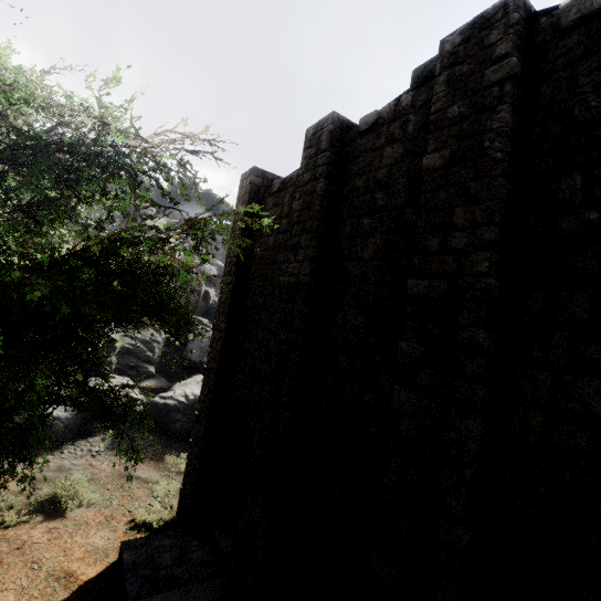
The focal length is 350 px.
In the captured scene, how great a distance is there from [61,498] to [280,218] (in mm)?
11581

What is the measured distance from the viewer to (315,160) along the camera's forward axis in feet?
28.2

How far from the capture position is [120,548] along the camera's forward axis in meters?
10.3

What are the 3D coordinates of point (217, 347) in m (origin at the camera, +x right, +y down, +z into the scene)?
(-2.88, 1.60, 12.46)

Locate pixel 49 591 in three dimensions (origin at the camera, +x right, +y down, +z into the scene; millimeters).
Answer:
(-6119, 7087, 9062)

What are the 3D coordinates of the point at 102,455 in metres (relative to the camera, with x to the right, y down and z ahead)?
(-8.49, 6.63, 15.72)

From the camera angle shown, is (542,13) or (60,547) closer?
(542,13)

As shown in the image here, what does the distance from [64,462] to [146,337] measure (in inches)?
365

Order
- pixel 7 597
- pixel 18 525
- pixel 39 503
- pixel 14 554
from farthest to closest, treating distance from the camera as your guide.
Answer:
pixel 39 503 > pixel 18 525 > pixel 14 554 > pixel 7 597

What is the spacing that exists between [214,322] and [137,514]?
269 inches

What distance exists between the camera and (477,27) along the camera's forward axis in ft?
16.6

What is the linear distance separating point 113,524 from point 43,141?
12.6m

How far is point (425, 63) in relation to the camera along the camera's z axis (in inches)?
250

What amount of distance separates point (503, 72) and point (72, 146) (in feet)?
17.6

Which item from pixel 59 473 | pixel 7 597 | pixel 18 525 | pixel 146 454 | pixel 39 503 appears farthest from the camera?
pixel 146 454

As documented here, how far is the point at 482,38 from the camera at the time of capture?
4957 millimetres

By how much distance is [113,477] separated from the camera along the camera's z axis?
568 inches

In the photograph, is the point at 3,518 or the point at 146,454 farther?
the point at 146,454

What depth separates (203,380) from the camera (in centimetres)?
1300

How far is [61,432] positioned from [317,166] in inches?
625

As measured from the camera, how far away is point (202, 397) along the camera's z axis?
503 inches

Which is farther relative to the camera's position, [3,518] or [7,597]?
[3,518]

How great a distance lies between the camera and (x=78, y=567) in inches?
391
